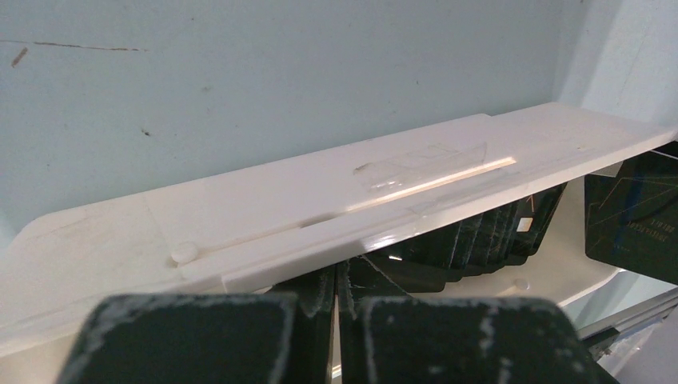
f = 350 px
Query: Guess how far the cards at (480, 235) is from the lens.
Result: ~15.9 cm
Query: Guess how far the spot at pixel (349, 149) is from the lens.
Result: ~14.4 cm
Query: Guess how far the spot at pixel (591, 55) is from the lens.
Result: ~18.7 cm
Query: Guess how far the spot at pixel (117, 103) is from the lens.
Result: ~10.6 cm
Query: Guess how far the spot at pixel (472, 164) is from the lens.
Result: ~12.2 cm
